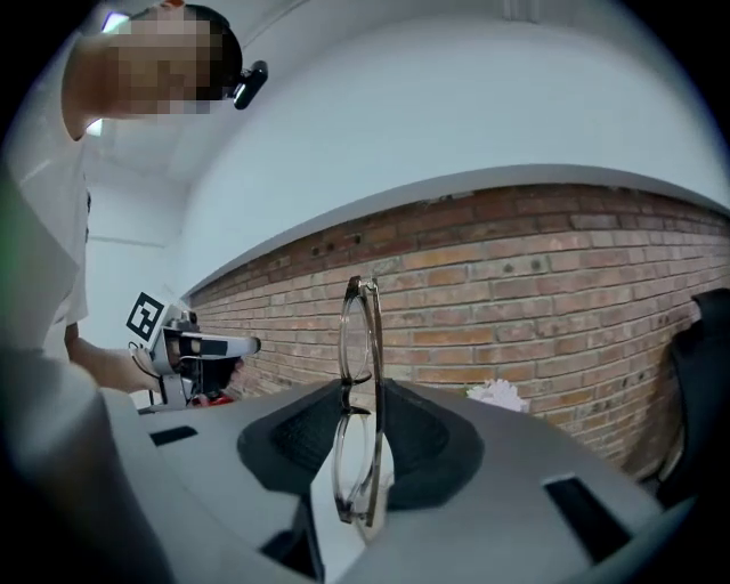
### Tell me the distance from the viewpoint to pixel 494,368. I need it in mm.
around 390 millimetres

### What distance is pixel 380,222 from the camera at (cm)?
around 54.5 centimetres

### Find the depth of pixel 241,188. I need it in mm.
around 719 millimetres

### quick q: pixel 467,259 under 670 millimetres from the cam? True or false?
true

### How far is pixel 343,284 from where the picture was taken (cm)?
around 60.5 centimetres

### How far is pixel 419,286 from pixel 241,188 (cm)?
around 101.2 centimetres

